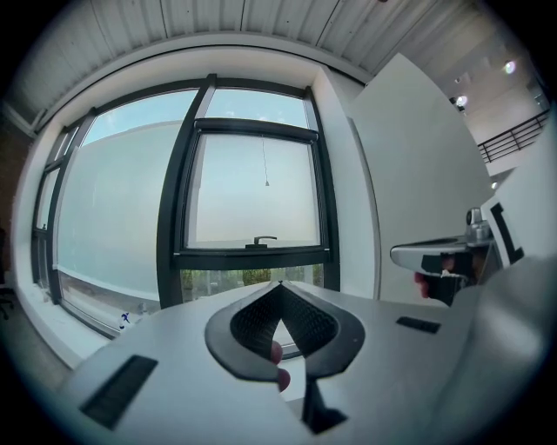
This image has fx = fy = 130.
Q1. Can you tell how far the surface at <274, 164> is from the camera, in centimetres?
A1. 83.8

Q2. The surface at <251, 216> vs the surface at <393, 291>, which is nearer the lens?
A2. surface at <393, 291>

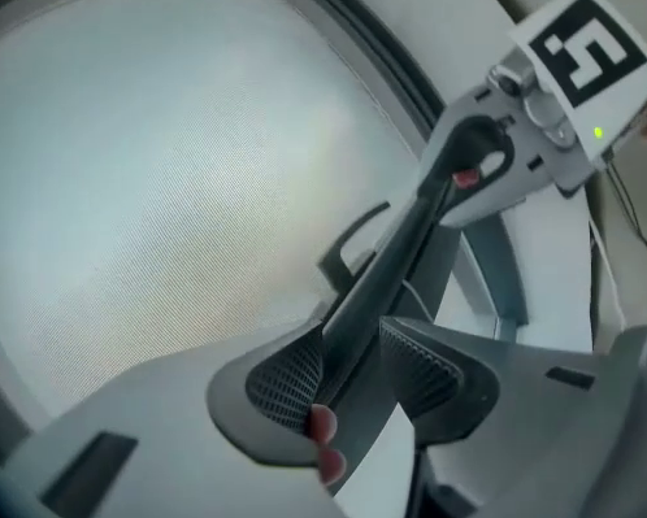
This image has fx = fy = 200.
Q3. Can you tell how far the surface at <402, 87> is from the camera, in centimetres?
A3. 30.7

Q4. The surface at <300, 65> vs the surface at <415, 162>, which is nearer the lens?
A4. surface at <300, 65>

